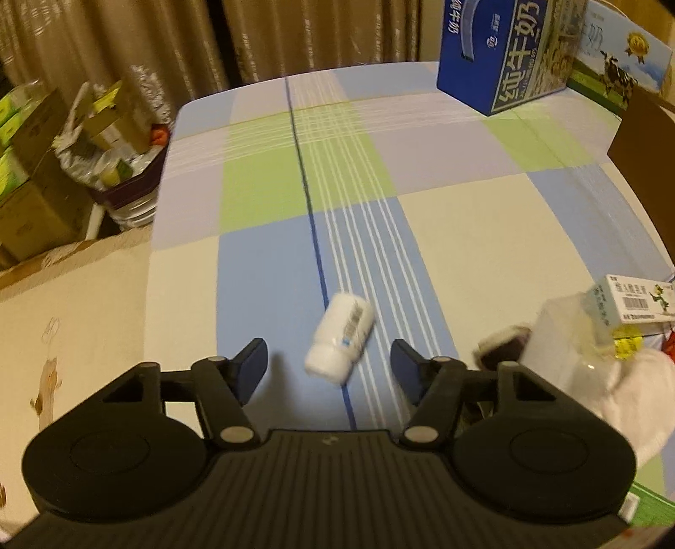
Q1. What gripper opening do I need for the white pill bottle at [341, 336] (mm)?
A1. Just about 27 mm.

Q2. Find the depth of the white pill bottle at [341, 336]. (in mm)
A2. 165 mm or so.

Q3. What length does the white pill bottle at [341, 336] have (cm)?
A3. Looks like 4.9 cm.

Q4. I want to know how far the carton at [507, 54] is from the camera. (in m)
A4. 0.247 m from the camera.

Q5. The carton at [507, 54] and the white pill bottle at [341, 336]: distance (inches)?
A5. Roughly 13.5 in.

